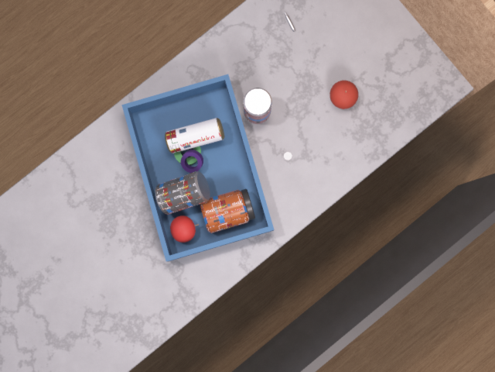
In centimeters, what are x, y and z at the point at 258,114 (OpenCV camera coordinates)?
(2.6, -16.3, 189.2)

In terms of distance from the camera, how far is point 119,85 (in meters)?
2.837

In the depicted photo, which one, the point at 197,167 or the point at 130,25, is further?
the point at 130,25

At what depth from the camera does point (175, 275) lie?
198.4cm

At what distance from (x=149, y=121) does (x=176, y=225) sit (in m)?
0.270

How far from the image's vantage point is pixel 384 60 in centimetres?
202.5

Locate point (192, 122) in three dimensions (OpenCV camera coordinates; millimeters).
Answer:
(-134, -153, 2011)

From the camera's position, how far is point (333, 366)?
275.8 centimetres

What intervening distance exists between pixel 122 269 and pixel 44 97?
41.82 inches

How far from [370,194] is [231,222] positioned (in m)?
0.991

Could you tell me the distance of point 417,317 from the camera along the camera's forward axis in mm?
2770

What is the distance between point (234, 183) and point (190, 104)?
220mm

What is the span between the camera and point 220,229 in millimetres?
1935

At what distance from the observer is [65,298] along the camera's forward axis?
1980 mm

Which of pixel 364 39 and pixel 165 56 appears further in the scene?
pixel 165 56

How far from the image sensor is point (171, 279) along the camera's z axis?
1.983m

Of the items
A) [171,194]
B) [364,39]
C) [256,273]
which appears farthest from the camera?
[256,273]
